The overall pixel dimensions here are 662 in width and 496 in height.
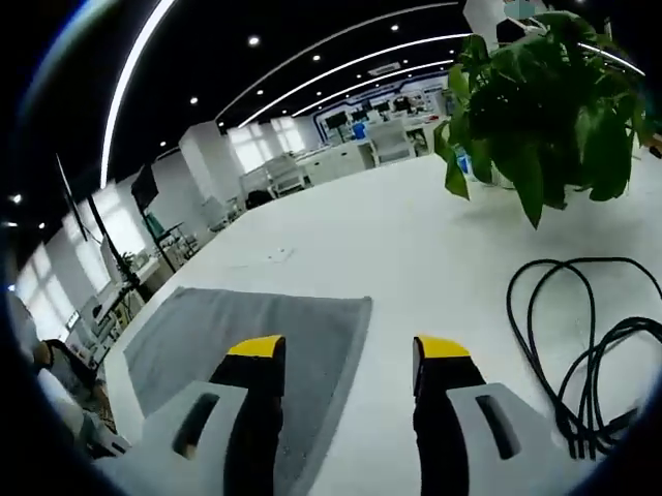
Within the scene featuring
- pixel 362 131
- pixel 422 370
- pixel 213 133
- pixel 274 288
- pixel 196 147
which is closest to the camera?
pixel 422 370

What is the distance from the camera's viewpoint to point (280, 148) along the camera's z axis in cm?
598.7

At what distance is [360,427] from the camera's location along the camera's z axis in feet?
0.436

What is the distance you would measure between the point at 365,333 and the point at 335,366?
5.0 centimetres

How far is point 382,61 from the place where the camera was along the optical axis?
4383 millimetres

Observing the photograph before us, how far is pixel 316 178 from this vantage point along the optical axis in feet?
9.324

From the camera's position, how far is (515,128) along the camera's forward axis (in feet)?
0.506

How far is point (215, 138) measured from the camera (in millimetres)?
3894

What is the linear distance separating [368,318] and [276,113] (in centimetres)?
687.9

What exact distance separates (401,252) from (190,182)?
559.3 cm

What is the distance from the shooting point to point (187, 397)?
0.043 meters

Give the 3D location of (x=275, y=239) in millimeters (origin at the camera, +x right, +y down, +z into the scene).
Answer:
(-191, -4, 606)

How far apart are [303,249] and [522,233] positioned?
0.421 metres

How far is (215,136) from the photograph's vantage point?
3890 mm

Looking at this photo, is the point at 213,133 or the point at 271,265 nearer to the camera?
the point at 271,265

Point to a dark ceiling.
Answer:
[238,31]

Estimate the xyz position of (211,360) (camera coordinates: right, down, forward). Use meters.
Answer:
(-0.204, 0.187, 0.258)

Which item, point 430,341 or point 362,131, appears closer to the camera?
point 430,341
